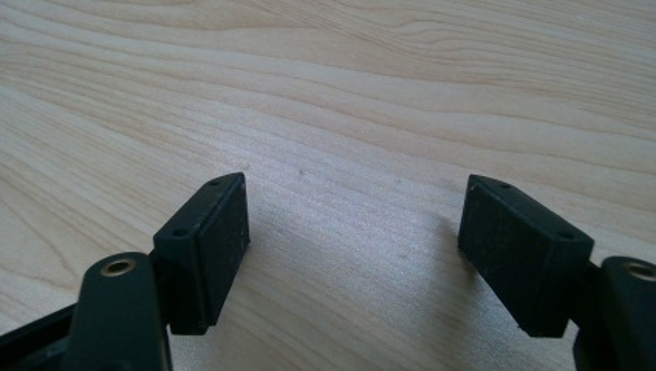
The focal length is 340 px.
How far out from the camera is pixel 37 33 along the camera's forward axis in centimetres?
15.1

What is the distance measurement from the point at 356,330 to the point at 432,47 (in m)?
0.12

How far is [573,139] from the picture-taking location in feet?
0.40

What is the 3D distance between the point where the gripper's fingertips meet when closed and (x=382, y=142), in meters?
0.03

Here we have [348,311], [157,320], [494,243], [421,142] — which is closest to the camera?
[157,320]

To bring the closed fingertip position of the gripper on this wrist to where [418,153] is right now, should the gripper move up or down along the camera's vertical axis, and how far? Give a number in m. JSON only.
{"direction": "up", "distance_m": 0.018}

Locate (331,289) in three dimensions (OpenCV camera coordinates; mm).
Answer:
(1, 31, 98)

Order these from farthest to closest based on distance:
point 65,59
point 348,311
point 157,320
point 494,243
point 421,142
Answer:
point 65,59, point 421,142, point 348,311, point 494,243, point 157,320

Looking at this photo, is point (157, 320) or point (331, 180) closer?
point (157, 320)

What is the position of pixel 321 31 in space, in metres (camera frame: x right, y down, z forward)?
(-0.003, -0.069, 0.151)

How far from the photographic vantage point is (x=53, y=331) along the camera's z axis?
0.190 ft

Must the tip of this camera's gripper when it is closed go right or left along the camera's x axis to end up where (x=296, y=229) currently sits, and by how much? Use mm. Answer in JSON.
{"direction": "left", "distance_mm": 19}

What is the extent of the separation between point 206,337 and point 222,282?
2.7 cm

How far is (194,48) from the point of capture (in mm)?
146

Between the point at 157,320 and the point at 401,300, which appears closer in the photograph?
the point at 157,320

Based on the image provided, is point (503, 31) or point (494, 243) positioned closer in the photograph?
point (494, 243)

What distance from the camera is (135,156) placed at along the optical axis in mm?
120

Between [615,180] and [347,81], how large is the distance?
0.10 meters

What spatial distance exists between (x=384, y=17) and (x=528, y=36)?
65mm

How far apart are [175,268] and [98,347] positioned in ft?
0.07

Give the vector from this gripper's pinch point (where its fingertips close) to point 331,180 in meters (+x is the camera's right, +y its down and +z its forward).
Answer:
(-0.007, -0.008, 0.003)

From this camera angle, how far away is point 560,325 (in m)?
0.06

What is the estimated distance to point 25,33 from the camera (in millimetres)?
151

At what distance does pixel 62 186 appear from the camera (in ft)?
0.38

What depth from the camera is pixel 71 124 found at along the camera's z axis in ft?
0.42

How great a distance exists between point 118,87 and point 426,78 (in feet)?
0.41

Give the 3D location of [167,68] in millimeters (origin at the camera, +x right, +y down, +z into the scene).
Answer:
(-67, -49, 140)
